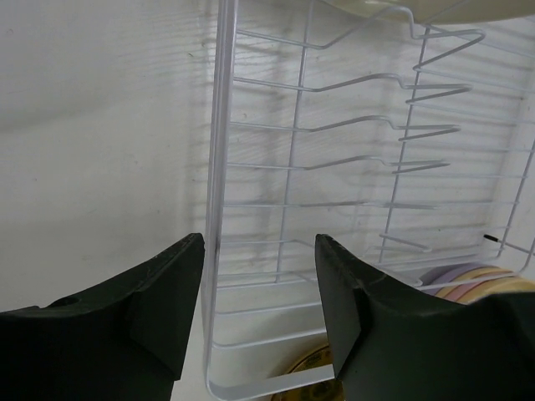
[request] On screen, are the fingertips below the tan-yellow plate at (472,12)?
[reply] yes
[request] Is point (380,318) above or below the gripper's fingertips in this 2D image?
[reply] below
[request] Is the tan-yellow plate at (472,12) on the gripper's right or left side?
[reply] right
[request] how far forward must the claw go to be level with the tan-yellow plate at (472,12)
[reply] 0.19 m
